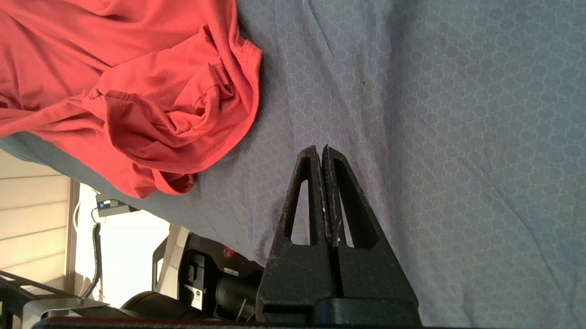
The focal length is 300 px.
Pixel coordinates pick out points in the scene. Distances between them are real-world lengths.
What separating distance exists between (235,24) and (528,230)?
0.24 m

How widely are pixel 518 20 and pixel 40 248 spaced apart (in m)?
1.66

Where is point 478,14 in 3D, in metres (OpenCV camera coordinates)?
(0.106, -0.088, 0.169)

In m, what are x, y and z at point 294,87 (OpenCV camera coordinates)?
(-0.001, -0.057, 0.214)

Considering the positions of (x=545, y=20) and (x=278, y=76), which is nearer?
(x=545, y=20)

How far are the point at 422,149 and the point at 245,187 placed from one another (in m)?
0.14

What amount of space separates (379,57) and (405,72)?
0.064 ft

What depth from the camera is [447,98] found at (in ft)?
0.59

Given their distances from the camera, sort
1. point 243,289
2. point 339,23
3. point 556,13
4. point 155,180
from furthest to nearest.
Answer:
point 243,289 > point 155,180 > point 339,23 > point 556,13

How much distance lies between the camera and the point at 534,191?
0.16 metres

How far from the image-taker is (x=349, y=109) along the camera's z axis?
19.8 cm

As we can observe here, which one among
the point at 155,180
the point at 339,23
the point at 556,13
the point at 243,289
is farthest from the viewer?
the point at 243,289

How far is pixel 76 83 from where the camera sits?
323mm

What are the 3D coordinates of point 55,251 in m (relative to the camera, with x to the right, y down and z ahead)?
(-1.049, 0.375, 1.263)

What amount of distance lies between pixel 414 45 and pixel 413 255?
0.447 ft

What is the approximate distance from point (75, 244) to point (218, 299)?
994 millimetres

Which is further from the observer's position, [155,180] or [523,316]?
[155,180]

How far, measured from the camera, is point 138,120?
0.23 m

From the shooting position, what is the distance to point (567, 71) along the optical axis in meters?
0.15

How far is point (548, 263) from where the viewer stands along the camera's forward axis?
0.538ft

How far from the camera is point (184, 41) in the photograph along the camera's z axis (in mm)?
239

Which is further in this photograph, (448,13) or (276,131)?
(276,131)

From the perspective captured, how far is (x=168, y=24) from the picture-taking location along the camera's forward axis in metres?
0.25
